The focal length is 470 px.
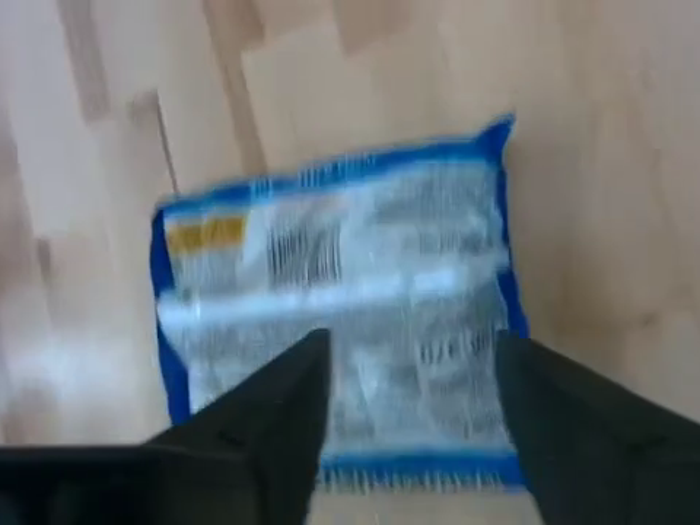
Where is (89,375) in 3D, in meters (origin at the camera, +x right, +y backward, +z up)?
(-0.120, -0.222, -0.052)

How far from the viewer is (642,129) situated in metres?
0.15

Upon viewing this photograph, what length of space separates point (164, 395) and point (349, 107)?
0.14m

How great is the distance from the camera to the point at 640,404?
68mm

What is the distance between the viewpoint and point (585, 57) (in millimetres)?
153

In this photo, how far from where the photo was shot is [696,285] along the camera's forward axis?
0.14 meters

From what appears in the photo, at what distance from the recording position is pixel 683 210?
14.2cm

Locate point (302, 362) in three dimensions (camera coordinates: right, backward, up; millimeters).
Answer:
(-8, -86, -18)

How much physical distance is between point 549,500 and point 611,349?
86mm

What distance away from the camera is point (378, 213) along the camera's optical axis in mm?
174

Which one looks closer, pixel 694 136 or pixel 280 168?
pixel 694 136

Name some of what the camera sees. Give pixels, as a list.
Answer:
- blue Maruchan noodle packet [337,285]

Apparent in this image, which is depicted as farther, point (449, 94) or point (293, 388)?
point (449, 94)

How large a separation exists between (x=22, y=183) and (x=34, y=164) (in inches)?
0.46

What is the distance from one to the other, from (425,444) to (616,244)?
95 mm

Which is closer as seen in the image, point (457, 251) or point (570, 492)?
point (570, 492)

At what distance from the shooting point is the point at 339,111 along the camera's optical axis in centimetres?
18.3

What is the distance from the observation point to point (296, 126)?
0.19m
